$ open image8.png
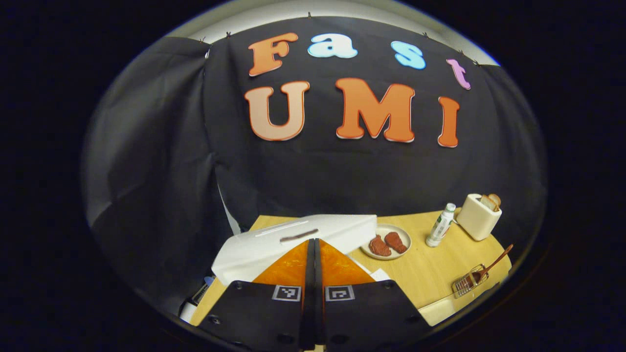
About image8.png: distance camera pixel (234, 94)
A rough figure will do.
From where the picture was taken, pixel (234, 94) is about 60 centimeters away.

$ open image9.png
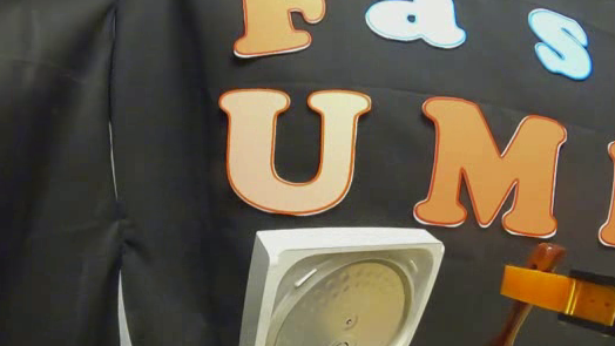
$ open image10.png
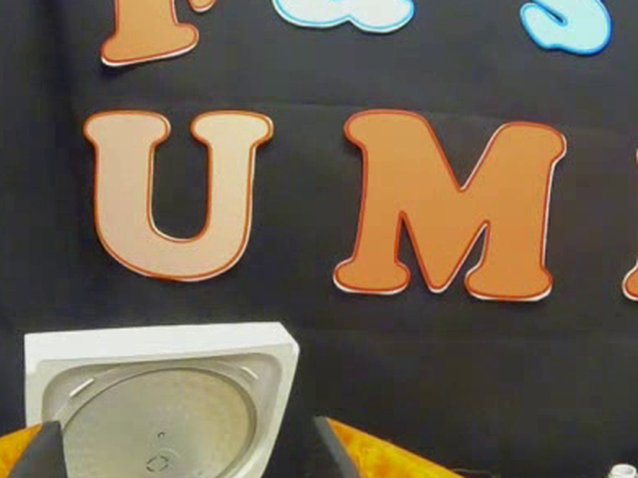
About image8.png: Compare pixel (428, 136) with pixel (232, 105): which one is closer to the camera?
From the camera's viewpoint, the closer of pixel (428, 136) and pixel (232, 105) is pixel (428, 136).

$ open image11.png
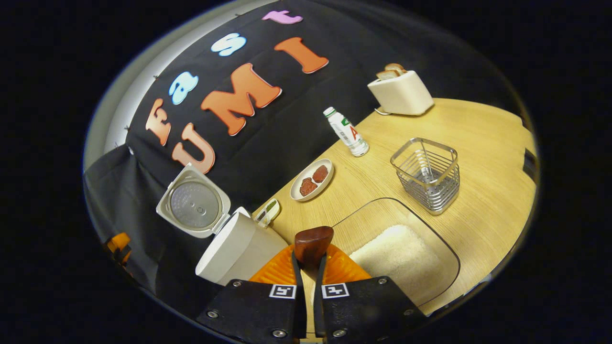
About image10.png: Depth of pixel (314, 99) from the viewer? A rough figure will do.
The camera is separated from pixel (314, 99) by 76 centimeters.

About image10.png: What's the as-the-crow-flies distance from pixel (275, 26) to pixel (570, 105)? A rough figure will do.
From pixel (275, 26) to pixel (570, 105) it is 50 centimeters.

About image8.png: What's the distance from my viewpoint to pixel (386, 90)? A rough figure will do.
Measured from the camera, pixel (386, 90) is 49 centimeters away.

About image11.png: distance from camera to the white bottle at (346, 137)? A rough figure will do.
Measured from the camera, the white bottle at (346, 137) is 43 centimeters away.

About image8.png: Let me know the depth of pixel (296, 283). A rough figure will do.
In camera coordinates, pixel (296, 283) has a depth of 7 centimeters.

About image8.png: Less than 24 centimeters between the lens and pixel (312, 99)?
No

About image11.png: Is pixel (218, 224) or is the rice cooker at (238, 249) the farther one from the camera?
Between pixel (218, 224) and the rice cooker at (238, 249), the object deeper in the scene is pixel (218, 224).

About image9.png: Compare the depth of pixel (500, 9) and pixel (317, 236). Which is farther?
Of pixel (500, 9) and pixel (317, 236), the more remote from the camera is pixel (500, 9).

